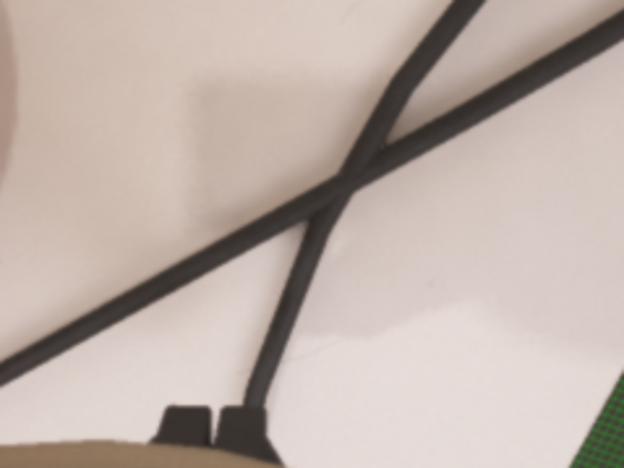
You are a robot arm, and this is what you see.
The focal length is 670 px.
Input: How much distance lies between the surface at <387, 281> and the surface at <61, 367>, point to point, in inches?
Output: 2.7 inches
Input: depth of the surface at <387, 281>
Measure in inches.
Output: 5.0 inches
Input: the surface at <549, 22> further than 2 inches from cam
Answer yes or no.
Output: yes
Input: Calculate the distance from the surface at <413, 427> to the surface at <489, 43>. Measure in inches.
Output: 2.9 inches
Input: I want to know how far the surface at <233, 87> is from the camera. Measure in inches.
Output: 4.7 inches
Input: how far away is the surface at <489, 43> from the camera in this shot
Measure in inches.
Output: 4.7 inches
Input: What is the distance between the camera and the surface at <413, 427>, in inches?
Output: 5.3 inches
